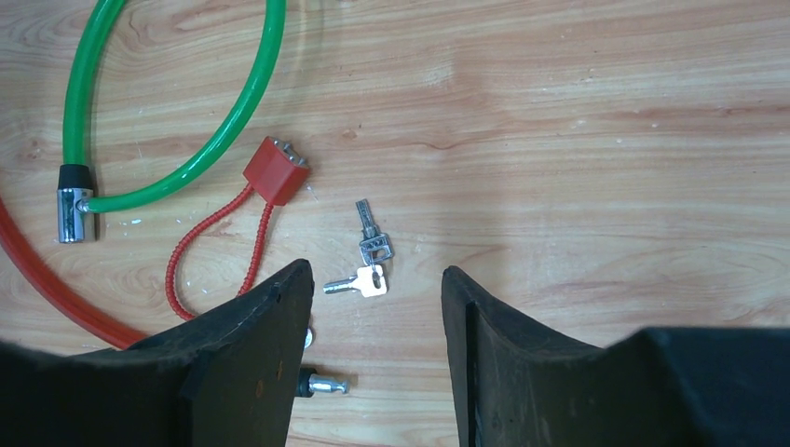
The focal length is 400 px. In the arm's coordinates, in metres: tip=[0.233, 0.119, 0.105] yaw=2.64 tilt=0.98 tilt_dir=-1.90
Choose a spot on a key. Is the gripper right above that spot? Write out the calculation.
Key: pixel (369, 283)
Going straight down, the gripper lands at: (421, 262)
Offset right in the picture: about -0.032 m
Offset up in the picture: about -0.013 m
Picture right, in the arm's axes = (cos(yaw), sin(yaw)) = (cos(2.64), sin(2.64)) = (-0.877, 0.481)
Picture up, in the arm's axes = (-sin(yaw), cos(yaw)) = (-0.481, -0.877)
Move = offset right * picture right + offset up * picture up = -0.032 * (-0.877, 0.481) + (-0.013) * (-0.481, -0.877) = (0.034, -0.004) m
Target = tip + move = (0.233, 0.119) + (0.034, -0.004) = (0.267, 0.115) m
Length of the move = sqrt(0.034^2 + (-0.004)^2) = 0.034 m
Lined up (within 0.02 m)? 0.034 >= 0.02, so no
